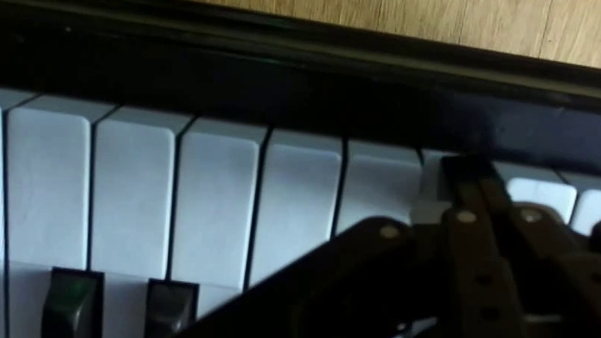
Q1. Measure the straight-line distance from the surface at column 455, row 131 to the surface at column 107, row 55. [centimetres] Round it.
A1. Around 11 cm.

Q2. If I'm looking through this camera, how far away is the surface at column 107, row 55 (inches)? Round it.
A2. Around 7 in.

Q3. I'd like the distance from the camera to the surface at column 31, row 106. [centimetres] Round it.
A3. Around 16 cm.

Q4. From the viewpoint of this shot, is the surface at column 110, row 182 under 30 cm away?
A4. Yep.

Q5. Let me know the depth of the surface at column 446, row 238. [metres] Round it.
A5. Around 0.12 m.

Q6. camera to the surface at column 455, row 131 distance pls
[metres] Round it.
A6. Around 0.17 m.

